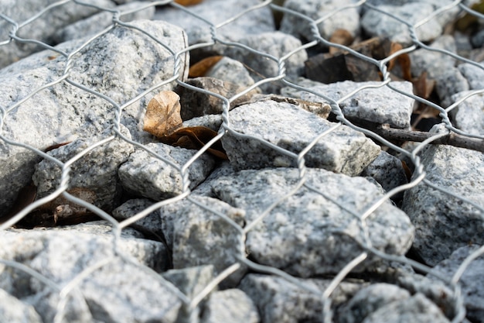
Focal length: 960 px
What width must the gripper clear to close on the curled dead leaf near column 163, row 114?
Approx. 25 mm
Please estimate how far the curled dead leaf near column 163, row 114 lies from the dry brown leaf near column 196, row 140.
Approx. 30 mm
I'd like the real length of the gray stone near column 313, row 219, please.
Approx. 114 mm
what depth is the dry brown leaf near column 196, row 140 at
Approx. 624 mm
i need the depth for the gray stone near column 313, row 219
Approx. 534 mm
